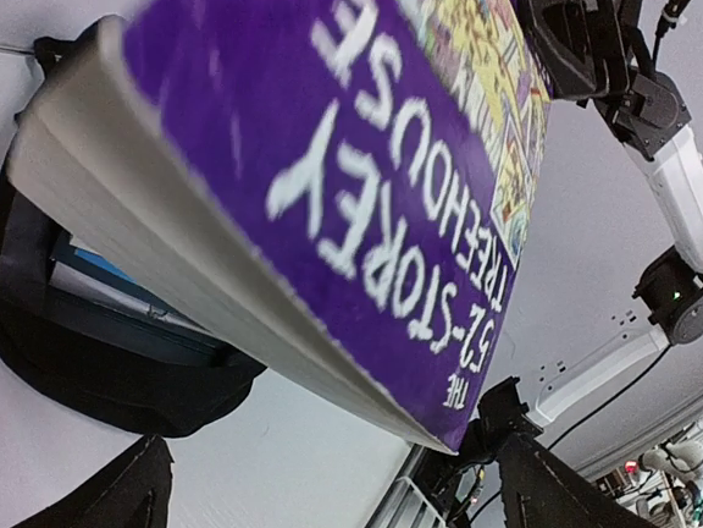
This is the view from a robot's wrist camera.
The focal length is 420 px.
[request] Is the bag near (72, 353) less than 30 cm out from the lens? Return JSON.
[reply] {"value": true}
[request] Is it more than 2.9 cm from the camera to the purple cover near (388, 182)? Return JSON.
[reply] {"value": true}
[request] From this vantage point, how far off is point (43, 446) (centimeters)? Return JSON.
[reply] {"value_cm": 21.1}
[request] distance from camera to point (367, 188) (centimeters)? Return JSON.
[reply] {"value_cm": 5.7}
[request] What is the distance between the camera and point (354, 433) (centimeters)? Return JSON.
[reply] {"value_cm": 46.8}
[request] What depth would a depth sensor at the camera report for point (630, 257) (centimeters)? Return JSON.
[reply] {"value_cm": 57.5}
[request] Point (11, 78) or point (426, 378): which one is nearer the camera? Return JSON.
[reply] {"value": "point (426, 378)"}
[request] I'm wondering how far the purple cover near (388, 182) is from point (367, 188). (Unit: centimeters) Return JSON.
[reply] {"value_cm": 0.6}
